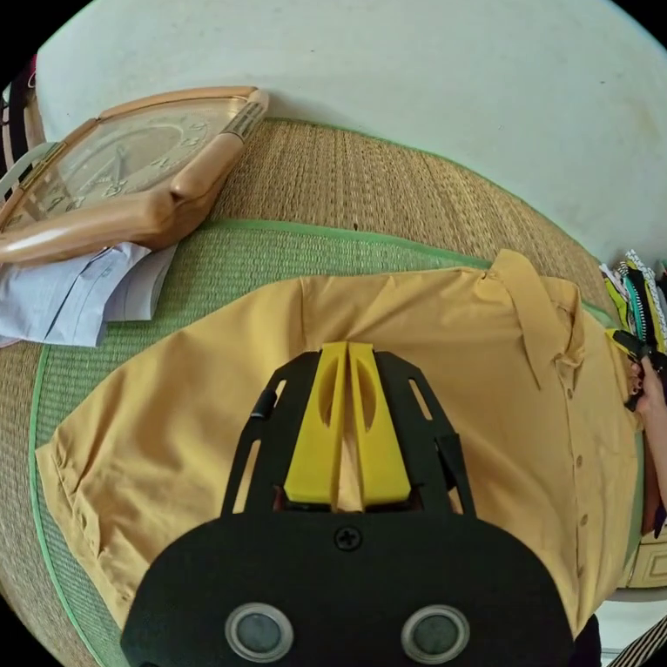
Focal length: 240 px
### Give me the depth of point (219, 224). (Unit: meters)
0.227 m.

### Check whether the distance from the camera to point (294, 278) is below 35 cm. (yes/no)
Yes.

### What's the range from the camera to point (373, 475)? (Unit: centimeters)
6.3 cm.

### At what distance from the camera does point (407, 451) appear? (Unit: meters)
0.068 m.

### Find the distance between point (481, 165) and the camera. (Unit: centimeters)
39.7 cm.

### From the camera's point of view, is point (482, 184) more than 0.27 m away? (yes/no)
Yes.

